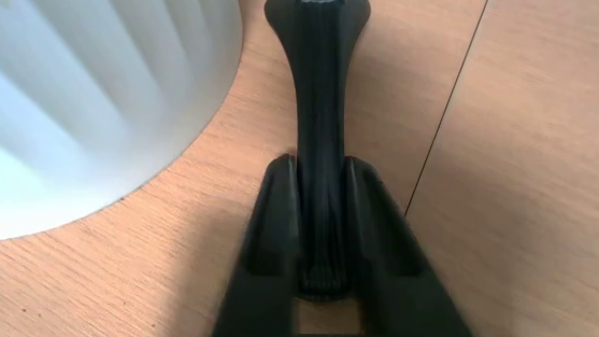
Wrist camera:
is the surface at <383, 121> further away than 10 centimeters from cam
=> Yep
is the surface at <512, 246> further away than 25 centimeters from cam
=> Nope
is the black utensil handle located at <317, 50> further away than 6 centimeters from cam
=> Yep
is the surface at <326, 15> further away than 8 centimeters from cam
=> Yep
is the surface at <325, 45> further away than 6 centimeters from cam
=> Yep
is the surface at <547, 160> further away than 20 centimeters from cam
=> Nope
